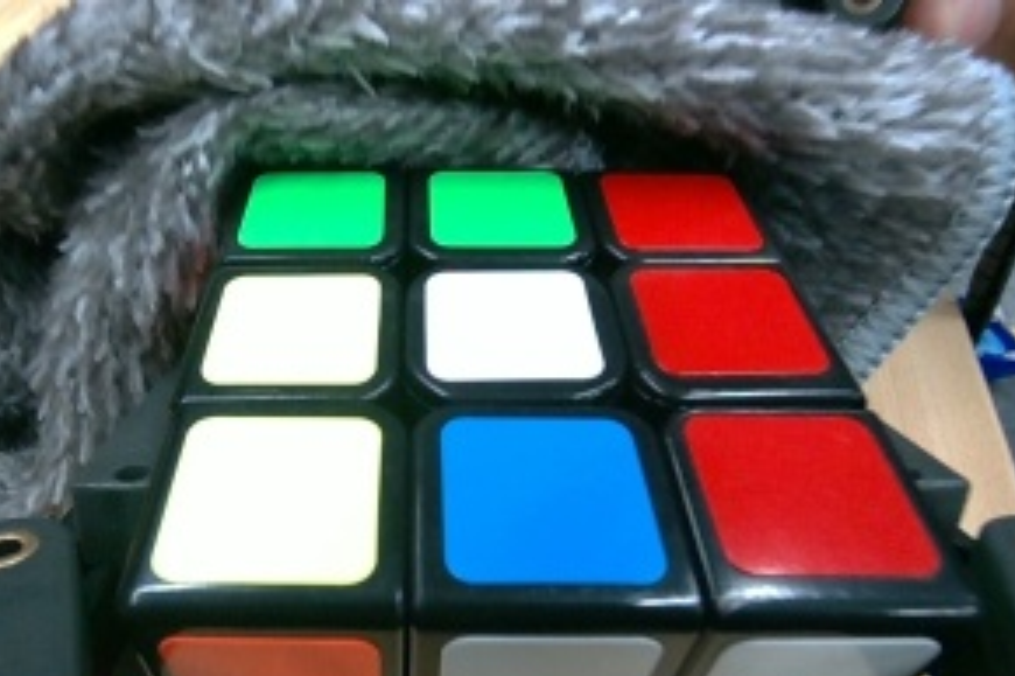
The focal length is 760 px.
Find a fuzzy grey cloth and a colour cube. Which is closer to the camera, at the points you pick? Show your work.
Fuzzy grey cloth: pixel (26, 232), depth ≈ 12.4 cm
Colour cube: pixel (544, 583), depth ≈ 6.5 cm
Comparison: 6.5 < 12.4
Answer: colour cube
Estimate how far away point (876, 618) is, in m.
0.064
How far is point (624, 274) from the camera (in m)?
0.090
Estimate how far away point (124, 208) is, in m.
0.116
